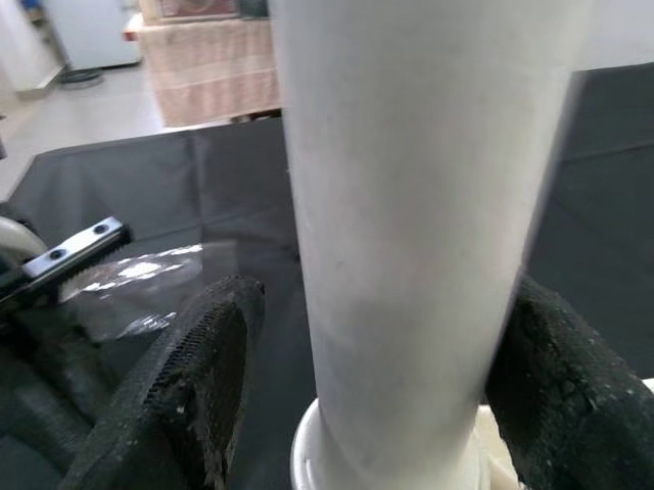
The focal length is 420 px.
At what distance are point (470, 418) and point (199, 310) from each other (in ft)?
0.182

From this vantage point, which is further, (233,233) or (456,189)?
(233,233)

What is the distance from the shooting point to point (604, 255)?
0.270 metres

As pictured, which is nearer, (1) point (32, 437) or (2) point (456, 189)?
(2) point (456, 189)

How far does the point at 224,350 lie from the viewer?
0.239 feet

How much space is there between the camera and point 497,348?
73 mm

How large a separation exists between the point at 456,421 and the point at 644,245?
10.92 inches

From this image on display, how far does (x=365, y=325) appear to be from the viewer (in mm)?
63

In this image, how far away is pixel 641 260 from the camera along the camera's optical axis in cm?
26.4

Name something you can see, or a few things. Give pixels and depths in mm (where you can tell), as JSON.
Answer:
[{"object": "leg", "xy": [409, 204], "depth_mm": 51}, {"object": "clear plastic bag", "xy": [144, 287]}]

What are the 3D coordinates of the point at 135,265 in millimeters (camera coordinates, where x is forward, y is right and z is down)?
(269, -123, 17)

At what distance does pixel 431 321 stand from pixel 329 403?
1.28 inches

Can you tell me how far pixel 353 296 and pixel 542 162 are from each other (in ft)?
0.103

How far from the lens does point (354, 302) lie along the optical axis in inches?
2.44

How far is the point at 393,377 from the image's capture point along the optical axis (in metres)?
0.067

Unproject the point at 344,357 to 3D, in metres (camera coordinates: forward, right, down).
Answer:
(0.069, 0.003, 0.020)

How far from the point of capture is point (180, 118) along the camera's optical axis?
823mm
